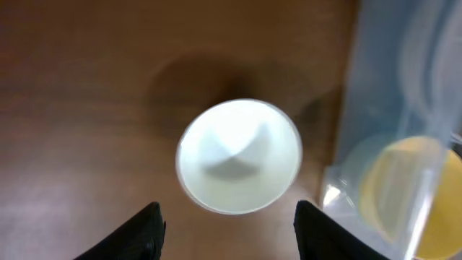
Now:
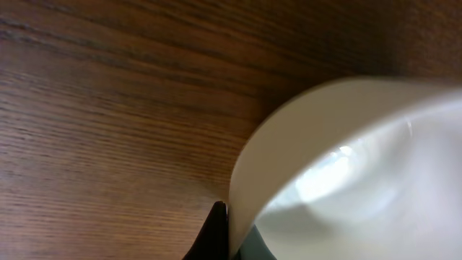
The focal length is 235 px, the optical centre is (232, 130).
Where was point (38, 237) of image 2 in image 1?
[136, 194]
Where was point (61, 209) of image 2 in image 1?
[142, 181]
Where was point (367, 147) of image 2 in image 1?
[256, 136]
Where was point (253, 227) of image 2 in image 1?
on the gripper
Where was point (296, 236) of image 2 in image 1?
[239, 182]
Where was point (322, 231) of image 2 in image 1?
[252, 179]
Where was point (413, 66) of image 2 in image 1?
[266, 100]
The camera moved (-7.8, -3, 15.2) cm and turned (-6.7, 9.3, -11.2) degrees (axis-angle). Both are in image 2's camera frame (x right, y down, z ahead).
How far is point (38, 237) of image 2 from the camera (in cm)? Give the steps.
Match in image 1: (136, 194)
Lens distortion: small
With the camera's turn undone = (136, 194) rotated by (6.7, -9.3, 11.2) degrees = (82, 145)
Disparity in y = 145 - 237 = -92 px
Pixels from centre = 145 - 130 = 15 px
Depth = (focal length × move down - pixels from centre × move ahead) / disparity = (235 × (-3) - 15 × 15.2) / (-92) = (-705 - 228) / (-92) = -933 / (-92) = 10.1 cm
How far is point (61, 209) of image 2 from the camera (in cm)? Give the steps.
Match in image 1: (142, 181)
Lens distortion: small
With the camera's turn undone = (142, 181) rotated by (6.7, -9.3, 11.2) degrees = (91, 133)
Disparity in y = 133 - 209 = -76 px
Pixels from centre = 133 - 130 = 3 px
Depth = (focal length × move down - pixels from centre × move ahead) / disparity = (235 × (-3) - 3 × 15.2) / (-76) = (-705 - 45.6) / (-76) = -750.6 / (-76) = 9.9 cm
